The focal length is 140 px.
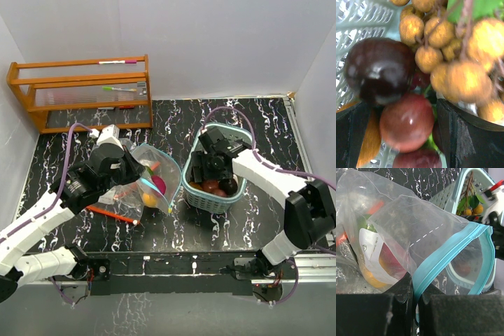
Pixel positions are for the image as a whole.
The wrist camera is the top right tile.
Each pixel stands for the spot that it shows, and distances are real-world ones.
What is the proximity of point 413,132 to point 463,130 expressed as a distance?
0.05 meters

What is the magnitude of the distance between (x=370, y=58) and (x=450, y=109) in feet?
0.24

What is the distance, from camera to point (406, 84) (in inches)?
4.60

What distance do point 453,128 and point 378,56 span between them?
3.03 inches

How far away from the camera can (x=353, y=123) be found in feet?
0.31

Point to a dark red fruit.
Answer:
(379, 70)

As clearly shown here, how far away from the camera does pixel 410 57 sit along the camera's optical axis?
119 millimetres

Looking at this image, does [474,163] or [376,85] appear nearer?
[474,163]

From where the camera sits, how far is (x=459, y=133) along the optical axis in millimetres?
89

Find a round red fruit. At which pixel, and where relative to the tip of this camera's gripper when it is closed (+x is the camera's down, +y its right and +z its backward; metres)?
(407,120), offset (0.014, 0.006, 0.028)

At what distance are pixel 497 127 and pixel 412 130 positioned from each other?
0.226 ft

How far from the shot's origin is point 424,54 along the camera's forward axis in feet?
0.36

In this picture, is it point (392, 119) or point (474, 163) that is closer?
point (474, 163)

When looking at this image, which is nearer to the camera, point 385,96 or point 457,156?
point 457,156

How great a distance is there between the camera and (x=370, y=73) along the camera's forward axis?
0.10 metres

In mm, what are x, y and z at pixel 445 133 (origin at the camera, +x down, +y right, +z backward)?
(43, 21, -119)

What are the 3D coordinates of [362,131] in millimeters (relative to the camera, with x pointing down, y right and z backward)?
(41, -50, -115)

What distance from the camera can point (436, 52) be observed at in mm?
108

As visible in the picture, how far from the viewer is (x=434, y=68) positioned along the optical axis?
0.11m
